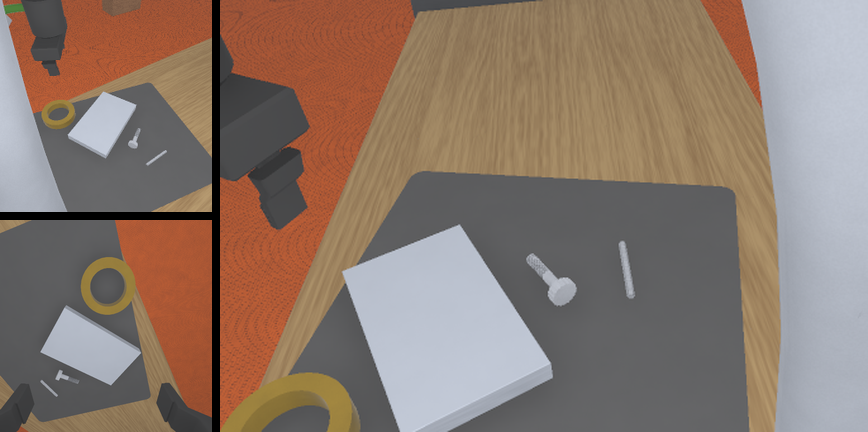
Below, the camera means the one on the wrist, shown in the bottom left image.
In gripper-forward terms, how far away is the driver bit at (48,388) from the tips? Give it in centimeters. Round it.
25

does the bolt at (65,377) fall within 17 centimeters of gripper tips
no

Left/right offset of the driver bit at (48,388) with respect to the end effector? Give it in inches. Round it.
left: 6

